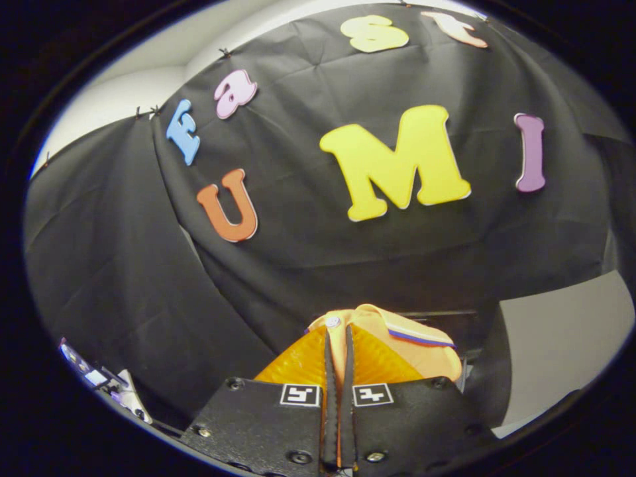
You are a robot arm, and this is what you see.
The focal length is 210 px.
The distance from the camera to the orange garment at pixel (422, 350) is 4.1 in.
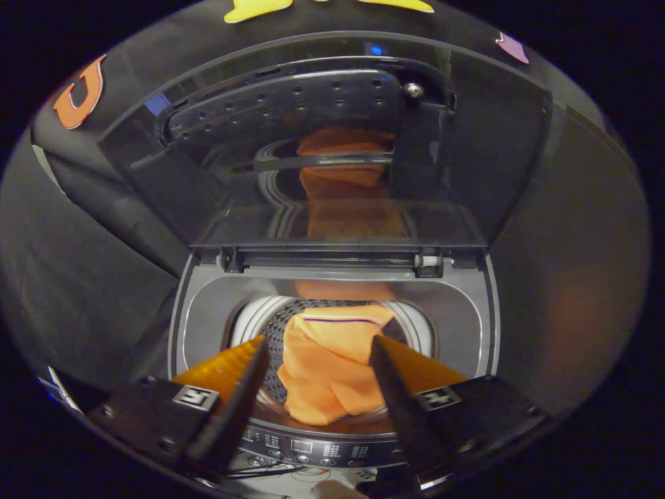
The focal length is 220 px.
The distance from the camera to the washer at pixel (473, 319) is 6.8 in.
